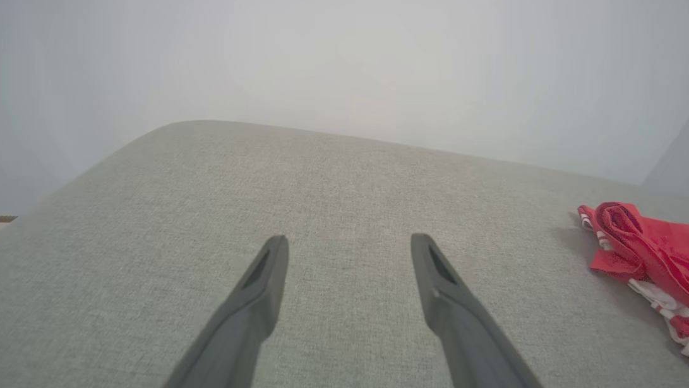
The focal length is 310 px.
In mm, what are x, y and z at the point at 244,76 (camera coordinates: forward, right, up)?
(658, -207, 243)

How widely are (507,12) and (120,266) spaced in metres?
0.686

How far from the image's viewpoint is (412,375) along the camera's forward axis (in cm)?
18.4

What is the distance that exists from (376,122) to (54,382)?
62.6cm

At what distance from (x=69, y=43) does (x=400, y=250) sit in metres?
0.820

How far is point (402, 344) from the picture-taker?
0.654 ft

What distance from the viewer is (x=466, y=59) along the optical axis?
60.3 cm

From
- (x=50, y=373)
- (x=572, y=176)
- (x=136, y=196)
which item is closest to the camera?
(x=50, y=373)

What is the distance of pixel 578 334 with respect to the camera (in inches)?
8.45

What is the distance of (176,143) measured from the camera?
0.426 meters

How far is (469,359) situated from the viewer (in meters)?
0.063

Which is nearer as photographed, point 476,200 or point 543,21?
point 476,200

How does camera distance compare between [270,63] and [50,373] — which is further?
[270,63]

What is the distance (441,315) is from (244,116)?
69.8cm

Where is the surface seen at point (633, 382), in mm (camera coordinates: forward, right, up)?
(189, 201, -131)

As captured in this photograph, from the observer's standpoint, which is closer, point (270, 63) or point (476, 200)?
point (476, 200)

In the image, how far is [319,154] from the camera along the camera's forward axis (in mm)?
416

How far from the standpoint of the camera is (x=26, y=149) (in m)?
0.703

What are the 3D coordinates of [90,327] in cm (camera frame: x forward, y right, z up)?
(19.1, -16.2, -8.5)

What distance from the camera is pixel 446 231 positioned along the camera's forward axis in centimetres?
29.3

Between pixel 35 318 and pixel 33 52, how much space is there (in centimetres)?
76.7

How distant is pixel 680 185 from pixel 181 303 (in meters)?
1.111

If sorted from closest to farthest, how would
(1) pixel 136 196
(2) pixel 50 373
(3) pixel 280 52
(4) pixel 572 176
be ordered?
(2) pixel 50 373 < (1) pixel 136 196 < (4) pixel 572 176 < (3) pixel 280 52
